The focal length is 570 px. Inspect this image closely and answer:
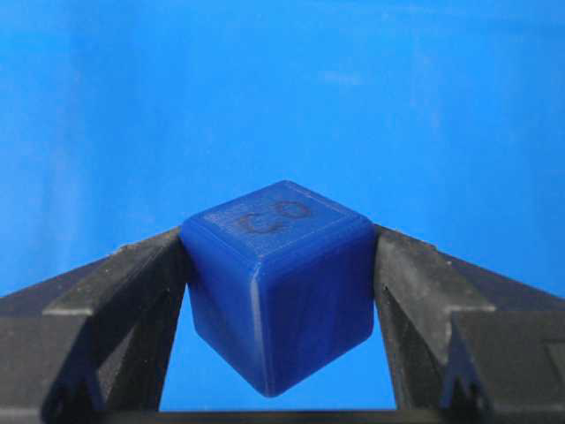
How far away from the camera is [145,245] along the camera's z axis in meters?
0.13

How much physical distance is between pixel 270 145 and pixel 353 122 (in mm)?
59

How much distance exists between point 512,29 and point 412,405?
14.80 inches

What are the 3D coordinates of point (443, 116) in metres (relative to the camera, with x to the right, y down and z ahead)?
(0.111, -0.070, 0.389)

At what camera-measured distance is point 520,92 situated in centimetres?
39.8

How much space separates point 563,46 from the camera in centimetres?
41.2

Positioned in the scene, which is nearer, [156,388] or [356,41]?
[156,388]

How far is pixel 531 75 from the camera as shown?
403 millimetres

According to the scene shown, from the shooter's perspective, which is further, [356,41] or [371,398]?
[356,41]

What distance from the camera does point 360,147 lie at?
378 millimetres

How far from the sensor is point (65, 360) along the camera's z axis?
0.08 meters

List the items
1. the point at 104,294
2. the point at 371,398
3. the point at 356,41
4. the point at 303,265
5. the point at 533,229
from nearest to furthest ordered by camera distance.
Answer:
1. the point at 104,294
2. the point at 303,265
3. the point at 371,398
4. the point at 533,229
5. the point at 356,41

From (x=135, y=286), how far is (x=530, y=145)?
0.34 metres

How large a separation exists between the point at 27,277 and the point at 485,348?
302 mm

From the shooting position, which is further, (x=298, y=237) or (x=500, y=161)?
(x=500, y=161)

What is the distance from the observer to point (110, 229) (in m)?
0.34

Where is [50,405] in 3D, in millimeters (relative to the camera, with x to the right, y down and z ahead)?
(-31, 25, 77)

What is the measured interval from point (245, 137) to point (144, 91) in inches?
2.97

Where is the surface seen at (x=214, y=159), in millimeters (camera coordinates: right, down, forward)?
(-42, -39, 367)

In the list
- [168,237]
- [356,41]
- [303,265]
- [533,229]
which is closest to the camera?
[303,265]

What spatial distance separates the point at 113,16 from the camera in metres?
0.40

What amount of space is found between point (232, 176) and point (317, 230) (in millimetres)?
238

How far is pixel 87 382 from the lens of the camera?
88mm
